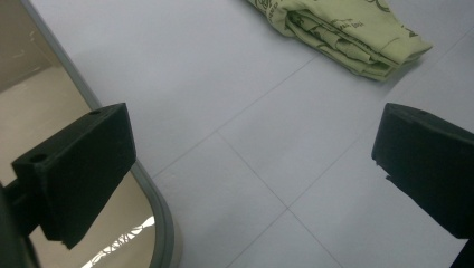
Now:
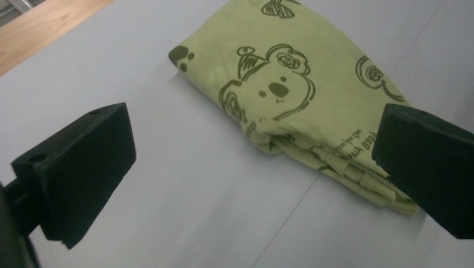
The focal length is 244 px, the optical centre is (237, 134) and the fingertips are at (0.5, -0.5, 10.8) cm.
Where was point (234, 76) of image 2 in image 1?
out of view
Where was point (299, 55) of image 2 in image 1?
out of view
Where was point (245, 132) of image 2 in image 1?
[269, 14]
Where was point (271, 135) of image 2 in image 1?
[287, 11]
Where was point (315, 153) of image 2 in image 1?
[317, 32]
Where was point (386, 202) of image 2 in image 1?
[362, 68]
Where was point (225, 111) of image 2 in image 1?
[256, 4]
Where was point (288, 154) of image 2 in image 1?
[298, 36]
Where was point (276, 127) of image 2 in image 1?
[292, 3]
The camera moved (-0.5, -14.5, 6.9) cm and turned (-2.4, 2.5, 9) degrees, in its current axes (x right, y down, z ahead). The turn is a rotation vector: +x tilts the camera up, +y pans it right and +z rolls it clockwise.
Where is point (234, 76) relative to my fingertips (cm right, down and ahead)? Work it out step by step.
In image 1: out of view, so can't triangulate
Depth by eye ≈ 19.8 cm
Right of the camera = (x - centre x) · depth / focal length = (234 - 237) · 19.8 / 244 = -0.2 cm
Down from the camera = (y - centre y) · depth / focal length = (76 - 134) · 19.8 / 244 = -4.7 cm
From the fingertips = (right, down, depth) - fingertips = (-0.2, -4.7, 19.8) - (0.5, -0.5, 10.8) = (-0.7, -4.2, 9.0) cm
Between the fingers? no
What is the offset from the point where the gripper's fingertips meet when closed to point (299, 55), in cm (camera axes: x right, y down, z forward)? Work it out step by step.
In image 1: out of view, so can't triangulate
Depth by eye ≈ 21.1 cm
Right of the camera = (x - centre x) · depth / focal length = (299 - 237) · 21.1 / 244 = 5.4 cm
Down from the camera = (y - centre y) · depth / focal length = (55 - 134) · 21.1 / 244 = -6.8 cm
From the fingertips = (right, down, depth) - fingertips = (5.4, -6.8, 21.1) - (0.5, -0.5, 10.8) = (4.9, -6.3, 10.3) cm
Between the fingers? no
